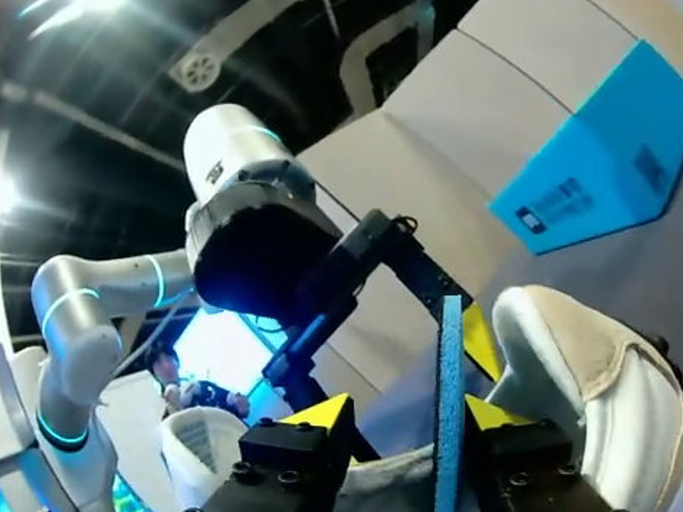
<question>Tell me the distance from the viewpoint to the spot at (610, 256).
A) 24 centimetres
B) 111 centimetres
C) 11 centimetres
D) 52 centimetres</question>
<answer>A) 24 centimetres</answer>
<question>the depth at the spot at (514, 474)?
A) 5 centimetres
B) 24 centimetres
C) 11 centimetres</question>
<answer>A) 5 centimetres</answer>
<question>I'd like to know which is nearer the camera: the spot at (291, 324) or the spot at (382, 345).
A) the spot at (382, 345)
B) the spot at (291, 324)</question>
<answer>B) the spot at (291, 324)</answer>
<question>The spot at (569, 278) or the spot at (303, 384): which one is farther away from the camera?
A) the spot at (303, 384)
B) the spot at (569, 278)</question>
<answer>B) the spot at (569, 278)</answer>
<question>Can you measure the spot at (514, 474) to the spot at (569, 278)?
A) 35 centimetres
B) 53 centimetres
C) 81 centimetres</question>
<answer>A) 35 centimetres</answer>
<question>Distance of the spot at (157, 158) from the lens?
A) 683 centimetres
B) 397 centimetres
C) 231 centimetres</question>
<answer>B) 397 centimetres</answer>
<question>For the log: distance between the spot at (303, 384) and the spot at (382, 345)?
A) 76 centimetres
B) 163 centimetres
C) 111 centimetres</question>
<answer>B) 163 centimetres</answer>
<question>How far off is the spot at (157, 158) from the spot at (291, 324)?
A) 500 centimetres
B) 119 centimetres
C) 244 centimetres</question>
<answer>A) 500 centimetres</answer>
